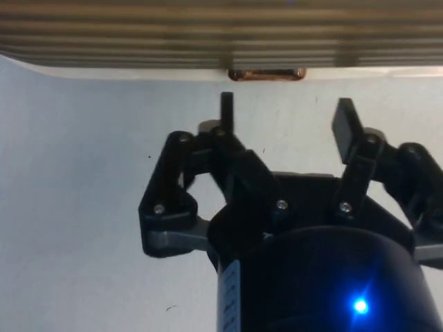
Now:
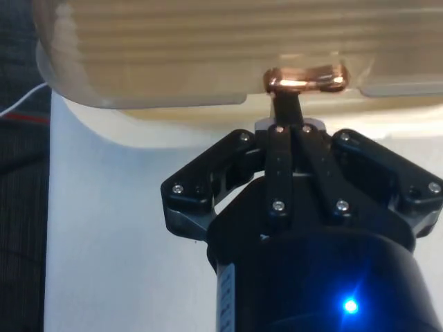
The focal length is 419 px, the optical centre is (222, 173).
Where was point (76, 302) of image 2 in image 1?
[13, 220]
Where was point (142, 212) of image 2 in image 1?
[81, 124]
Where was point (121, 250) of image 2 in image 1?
[60, 165]
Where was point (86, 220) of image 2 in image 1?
[12, 132]
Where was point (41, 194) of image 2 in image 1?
out of view
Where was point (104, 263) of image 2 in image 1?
[41, 179]
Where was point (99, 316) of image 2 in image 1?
[42, 233]
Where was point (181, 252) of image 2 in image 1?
[132, 170]
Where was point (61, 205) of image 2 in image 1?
out of view
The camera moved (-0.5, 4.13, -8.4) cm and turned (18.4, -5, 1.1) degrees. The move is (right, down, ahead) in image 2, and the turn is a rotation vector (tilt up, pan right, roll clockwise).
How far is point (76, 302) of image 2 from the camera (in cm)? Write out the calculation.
Same point in image 1: (13, 220)
Lens distortion: small
Corrected for the turn = (13, 220) rotated by (-18.4, 5, -1.1) degrees = (42, 366)
Shift in y = 366 - 302 = 64 px
Pixels from centre = 366 - 173 = 193 px
Depth = (focal length · move down - pixels from centre · move ahead) / shift = (419 · 4.13 - 193 · (-8.4)) / 64 = (1730.47 - (-1621.2)) / 64 = 3351.67 / 64 = 52.4 cm
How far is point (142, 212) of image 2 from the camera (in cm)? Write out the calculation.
Same point in image 1: (81, 124)
Lens distortion: small
Corrected for the turn = (81, 124) rotated by (-18.4, 5, -1.1) degrees = (119, 262)
Shift in y = 262 - 212 = 50 px
Pixels from centre = 262 - 173 = 89 px
Depth = (focal length · move down - pixels from centre · move ahead) / shift = (419 · 4.13 - 89 · (-8.4)) / 50 = (1730.47 - (-747.6)) / 50 = 2478.07 / 50 = 49.6 cm
